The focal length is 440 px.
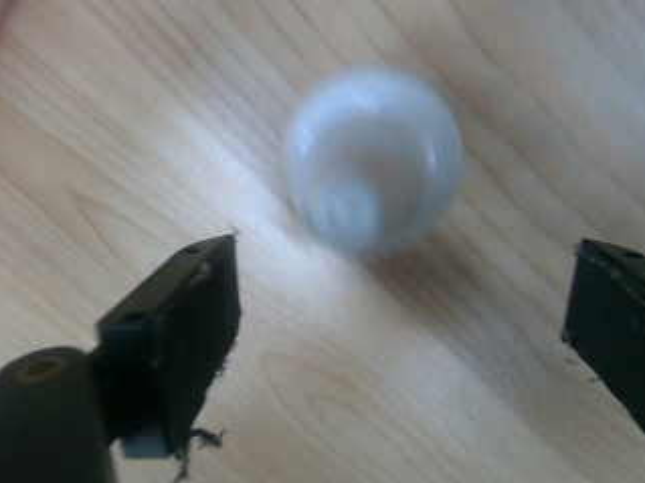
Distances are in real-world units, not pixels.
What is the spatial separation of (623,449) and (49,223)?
198 millimetres

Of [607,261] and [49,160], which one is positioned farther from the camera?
[49,160]

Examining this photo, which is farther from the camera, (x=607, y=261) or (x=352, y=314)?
(x=352, y=314)

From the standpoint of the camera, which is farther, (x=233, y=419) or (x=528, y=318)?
(x=233, y=419)

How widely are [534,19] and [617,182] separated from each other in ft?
0.157

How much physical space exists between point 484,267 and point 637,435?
78 millimetres

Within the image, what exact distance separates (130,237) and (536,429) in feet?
0.472

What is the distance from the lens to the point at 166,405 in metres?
0.070

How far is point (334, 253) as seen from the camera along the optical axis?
0.428ft

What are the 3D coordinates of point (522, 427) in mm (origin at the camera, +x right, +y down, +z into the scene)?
(66, 61, 138)

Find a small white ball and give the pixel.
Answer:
[373,156]

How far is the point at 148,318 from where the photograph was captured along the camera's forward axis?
0.222ft

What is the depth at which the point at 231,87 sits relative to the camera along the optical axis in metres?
0.121

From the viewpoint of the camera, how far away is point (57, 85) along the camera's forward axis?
0.424ft

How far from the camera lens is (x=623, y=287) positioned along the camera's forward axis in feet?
0.247

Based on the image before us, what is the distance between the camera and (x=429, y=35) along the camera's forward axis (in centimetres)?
10.8

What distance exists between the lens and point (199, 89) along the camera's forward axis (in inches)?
4.83

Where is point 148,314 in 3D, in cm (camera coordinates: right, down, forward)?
(-2.6, 1.1, 6.9)
